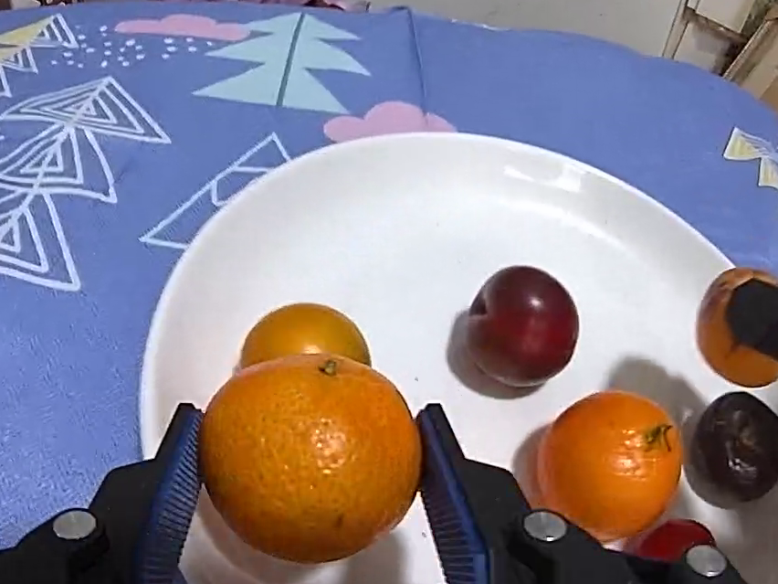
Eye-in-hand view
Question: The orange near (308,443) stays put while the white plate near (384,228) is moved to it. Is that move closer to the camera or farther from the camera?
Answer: closer

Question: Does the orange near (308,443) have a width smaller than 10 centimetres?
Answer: yes

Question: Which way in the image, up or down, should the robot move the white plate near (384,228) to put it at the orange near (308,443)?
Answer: down

